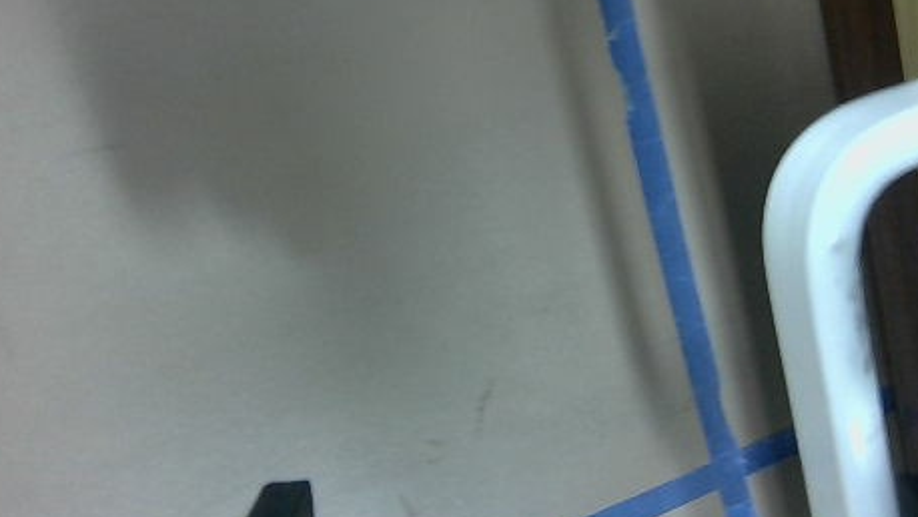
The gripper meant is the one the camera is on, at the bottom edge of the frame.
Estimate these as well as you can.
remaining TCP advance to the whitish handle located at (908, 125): 3.7 cm
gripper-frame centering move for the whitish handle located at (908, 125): Right by 6.6 cm, up by 6.2 cm
